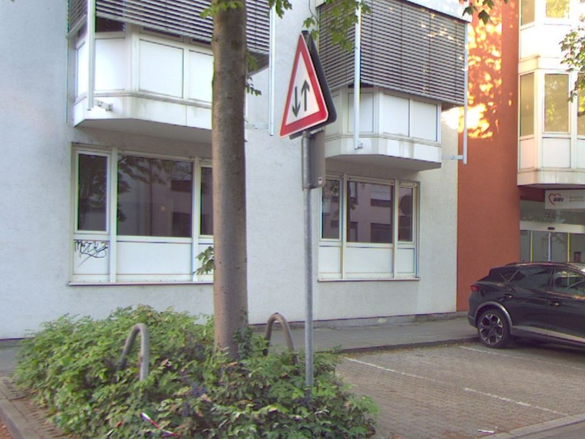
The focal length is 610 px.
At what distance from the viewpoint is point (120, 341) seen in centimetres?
489

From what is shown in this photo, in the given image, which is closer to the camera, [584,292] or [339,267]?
[584,292]

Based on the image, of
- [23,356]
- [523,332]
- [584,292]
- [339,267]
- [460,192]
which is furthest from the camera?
[460,192]

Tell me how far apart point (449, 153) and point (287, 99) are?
8.54 meters

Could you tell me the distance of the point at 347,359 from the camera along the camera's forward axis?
887 cm

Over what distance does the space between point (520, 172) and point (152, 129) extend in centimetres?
1000

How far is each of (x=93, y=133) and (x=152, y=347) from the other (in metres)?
5.19

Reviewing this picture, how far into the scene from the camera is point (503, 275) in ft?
35.2

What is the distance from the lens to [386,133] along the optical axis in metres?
11.8

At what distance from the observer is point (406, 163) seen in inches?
525

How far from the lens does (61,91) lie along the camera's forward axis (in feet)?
32.1

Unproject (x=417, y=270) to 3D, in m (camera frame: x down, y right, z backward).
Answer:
(1.13, 2.85, -13.75)

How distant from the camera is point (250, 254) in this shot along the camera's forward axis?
11.4 meters

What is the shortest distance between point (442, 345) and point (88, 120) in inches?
266

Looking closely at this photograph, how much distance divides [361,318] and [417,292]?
5.60ft

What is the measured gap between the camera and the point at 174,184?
46.5 feet

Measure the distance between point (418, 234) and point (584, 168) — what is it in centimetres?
536

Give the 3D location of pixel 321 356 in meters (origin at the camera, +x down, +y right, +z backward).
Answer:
(1.95, 0.43, -9.00)

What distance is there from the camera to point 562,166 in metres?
15.6

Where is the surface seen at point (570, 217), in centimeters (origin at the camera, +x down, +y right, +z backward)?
(-7, 899, -1925)

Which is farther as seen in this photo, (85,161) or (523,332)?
(85,161)

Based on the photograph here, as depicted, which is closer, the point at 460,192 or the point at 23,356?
the point at 23,356

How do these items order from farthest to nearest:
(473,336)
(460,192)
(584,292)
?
(460,192), (473,336), (584,292)
